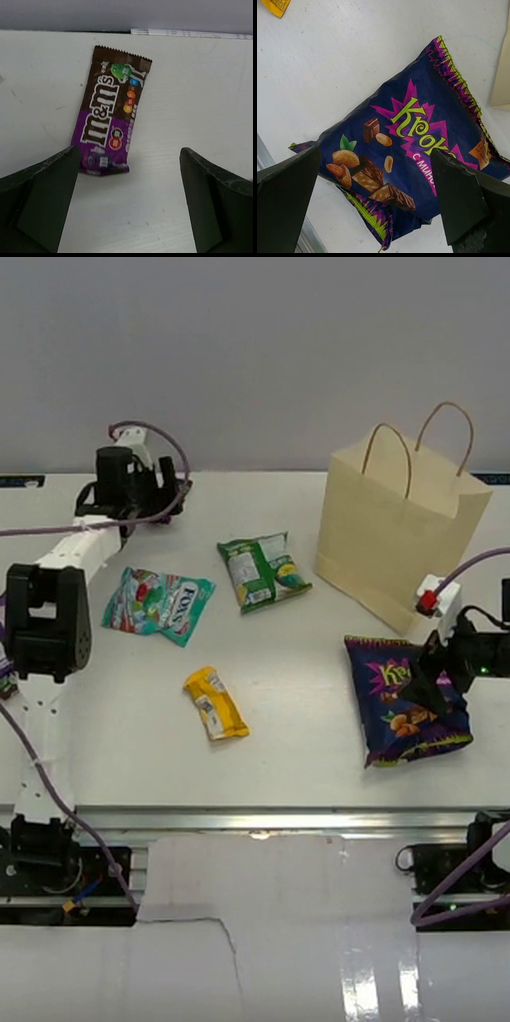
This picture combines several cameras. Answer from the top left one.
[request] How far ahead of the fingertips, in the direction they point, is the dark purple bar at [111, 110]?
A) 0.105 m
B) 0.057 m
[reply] B
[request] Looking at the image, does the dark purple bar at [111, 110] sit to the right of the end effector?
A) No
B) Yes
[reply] A
